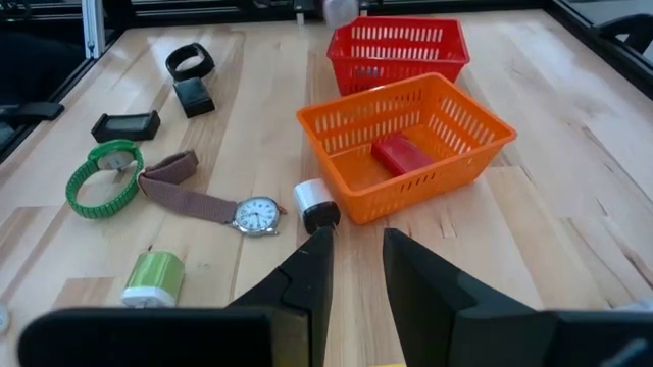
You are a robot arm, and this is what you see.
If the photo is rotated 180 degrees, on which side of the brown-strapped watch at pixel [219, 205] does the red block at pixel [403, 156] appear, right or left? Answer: Left
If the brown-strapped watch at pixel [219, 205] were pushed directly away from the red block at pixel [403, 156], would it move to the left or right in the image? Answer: Left
